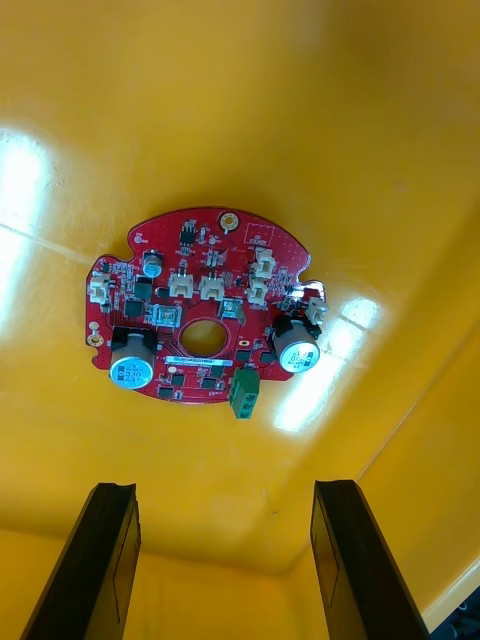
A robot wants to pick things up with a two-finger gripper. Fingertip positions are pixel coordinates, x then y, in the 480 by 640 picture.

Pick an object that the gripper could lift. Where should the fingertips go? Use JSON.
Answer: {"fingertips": [[257, 419], [330, 263]]}

